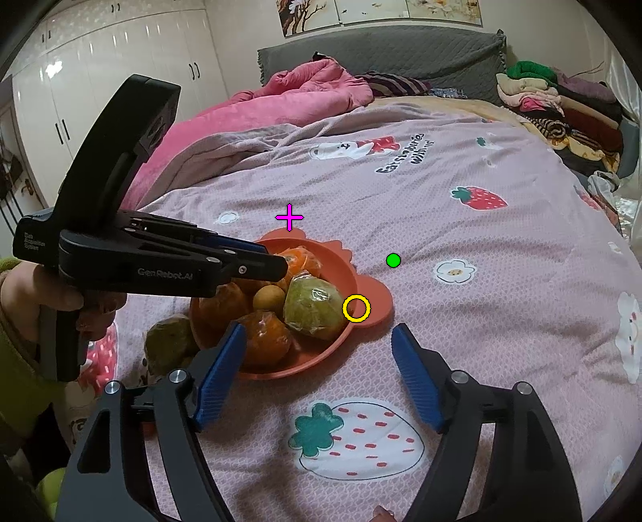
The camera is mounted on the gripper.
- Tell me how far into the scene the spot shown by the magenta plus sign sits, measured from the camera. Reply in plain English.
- Seen from the camera, the spot shown by the magenta plus sign lies at a depth of 0.282 metres.
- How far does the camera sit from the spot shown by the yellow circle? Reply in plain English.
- The spot shown by the yellow circle is at a depth of 0.158 metres.
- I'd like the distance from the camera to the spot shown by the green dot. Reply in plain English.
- From the viewpoint of this photo, the spot shown by the green dot is 0.203 metres away.
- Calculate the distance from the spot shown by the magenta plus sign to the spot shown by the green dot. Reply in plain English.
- The vector from the spot shown by the magenta plus sign to the spot shown by the green dot has a length of 0.135 metres.
